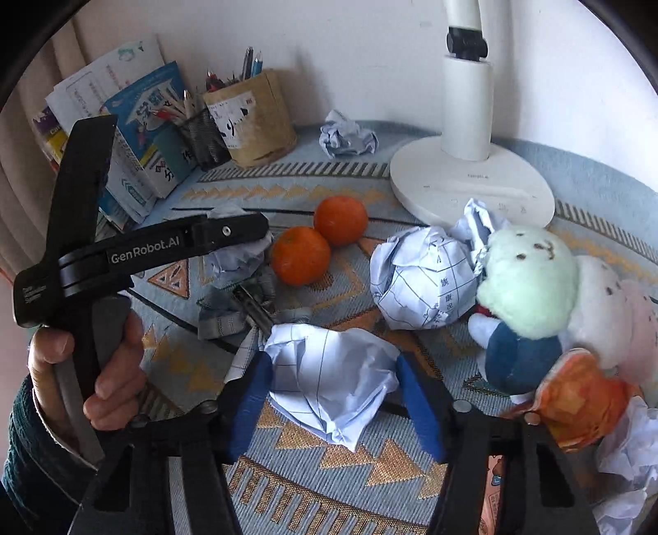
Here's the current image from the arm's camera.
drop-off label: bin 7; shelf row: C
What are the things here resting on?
They are on a table covered with a grey-blue patterned cloth.

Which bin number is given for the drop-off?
Bin 7

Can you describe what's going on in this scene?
A hand holds a black gripper with blue-lined jaws over a cloth-covered table, with crumpled paper between the jaws. Around it are two orange fruits, more crumpled paper and some soft plush toys. Behind them are pen holders, books or booklets and the white base of a stand.

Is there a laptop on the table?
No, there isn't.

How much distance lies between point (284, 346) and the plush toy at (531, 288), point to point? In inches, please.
4.2 inches

